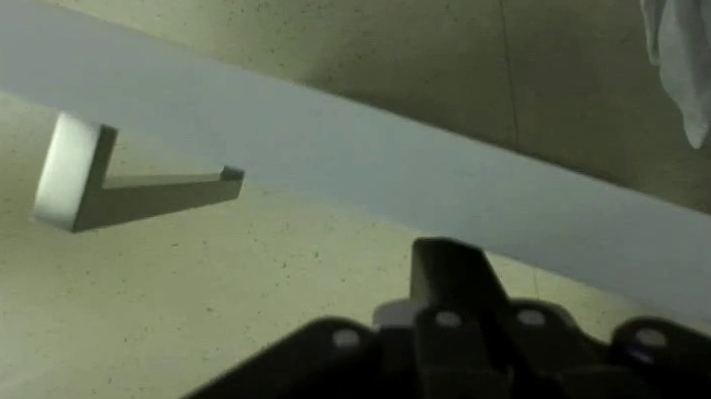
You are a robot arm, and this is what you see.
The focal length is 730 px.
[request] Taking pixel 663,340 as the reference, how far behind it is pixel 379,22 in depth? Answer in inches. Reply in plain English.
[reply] By about 34 inches.
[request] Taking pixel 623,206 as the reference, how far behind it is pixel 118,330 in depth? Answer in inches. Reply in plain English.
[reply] By about 34 inches.
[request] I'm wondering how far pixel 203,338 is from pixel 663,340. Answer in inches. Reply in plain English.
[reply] I get 36 inches.
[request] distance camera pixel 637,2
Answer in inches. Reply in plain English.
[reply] Maybe 39 inches.
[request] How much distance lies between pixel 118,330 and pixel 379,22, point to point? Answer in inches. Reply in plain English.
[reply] Close to 22 inches.
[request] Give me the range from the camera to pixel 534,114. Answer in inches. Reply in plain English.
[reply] Depth: 39 inches.
